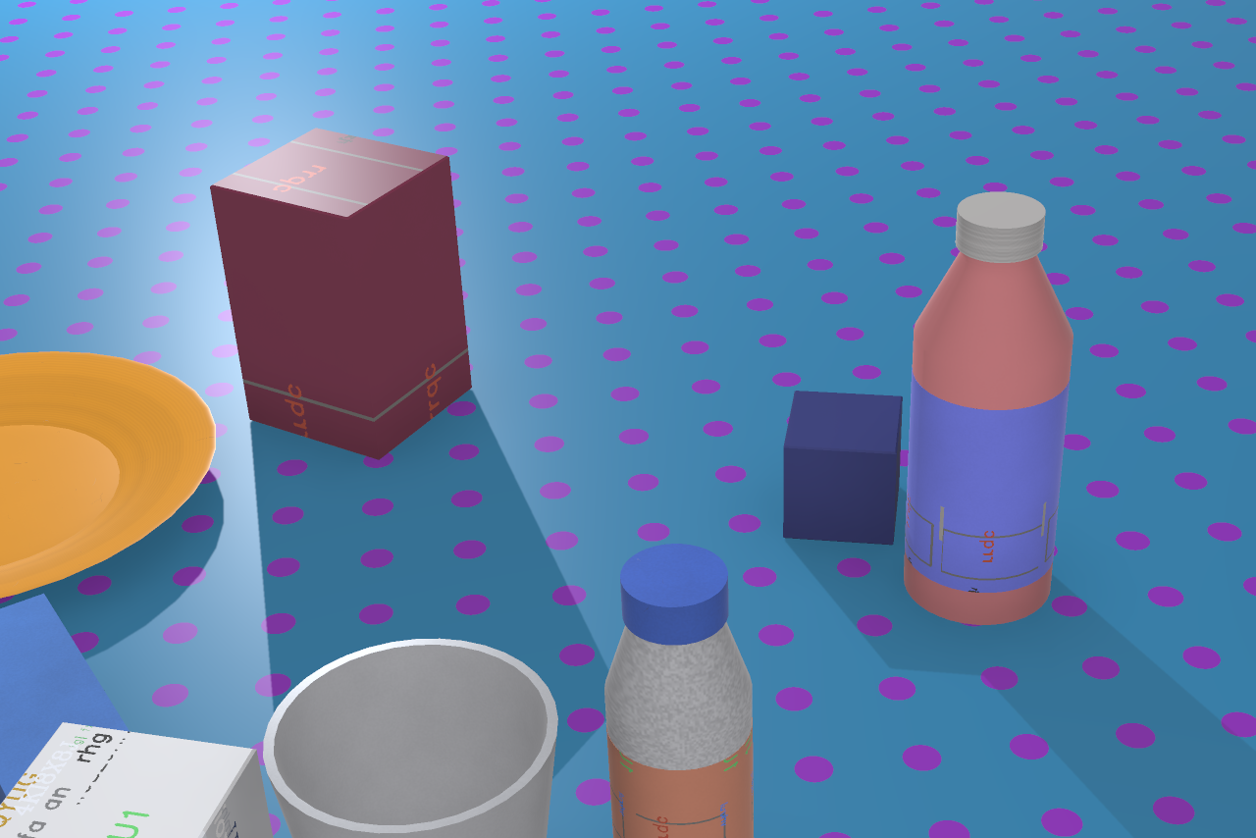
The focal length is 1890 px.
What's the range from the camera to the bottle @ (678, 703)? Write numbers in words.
Fifty-two centimetres.
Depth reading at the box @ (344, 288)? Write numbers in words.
Seventy-nine centimetres.
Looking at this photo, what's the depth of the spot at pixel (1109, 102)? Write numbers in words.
One hundred fourteen centimetres.
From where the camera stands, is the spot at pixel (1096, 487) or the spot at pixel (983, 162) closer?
The spot at pixel (1096, 487).
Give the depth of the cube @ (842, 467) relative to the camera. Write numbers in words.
Seventy-four centimetres.
